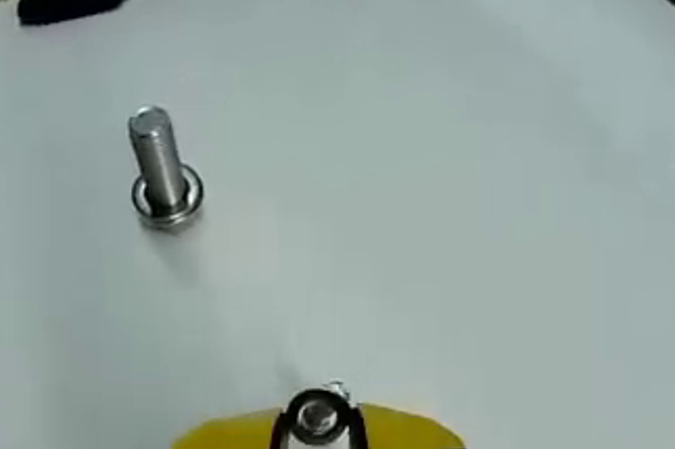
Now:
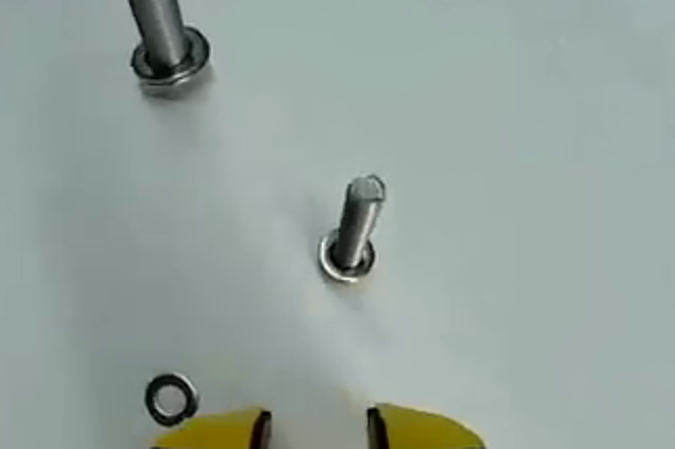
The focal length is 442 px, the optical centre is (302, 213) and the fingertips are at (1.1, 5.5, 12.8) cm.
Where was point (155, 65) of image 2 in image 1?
[154, 203]
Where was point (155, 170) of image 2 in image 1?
[151, 302]
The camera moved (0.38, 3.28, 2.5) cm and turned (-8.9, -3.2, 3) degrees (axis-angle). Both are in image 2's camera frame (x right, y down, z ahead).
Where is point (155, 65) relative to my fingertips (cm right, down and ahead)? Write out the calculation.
Same point in image 1: (154, 203)
Lens distortion: too large to triangulate
Estimated depth ≈ 18.2 cm
Right of the camera ≈ -6.5 cm
Down from the camera ≈ -6.6 cm
From the fingertips = (right, down, depth) - fingertips = (-6.5, -6.6, 18.2) - (1.1, 5.5, 12.8) = (-7.6, -12.1, 5.4) cm
Between the fingers? no
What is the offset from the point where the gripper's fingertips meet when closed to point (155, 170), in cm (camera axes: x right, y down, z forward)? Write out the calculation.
Same point in image 1: (151, 302)
Lens distortion: too large to triangulate
Estimated depth ≈ 18.0 cm
Right of the camera ≈ -6.2 cm
Down from the camera ≈ -1.8 cm
From the fingertips = (right, down, depth) - fingertips = (-6.2, -1.8, 18.0) - (1.1, 5.5, 12.8) = (-7.3, -7.3, 5.2) cm
Between the fingers? no
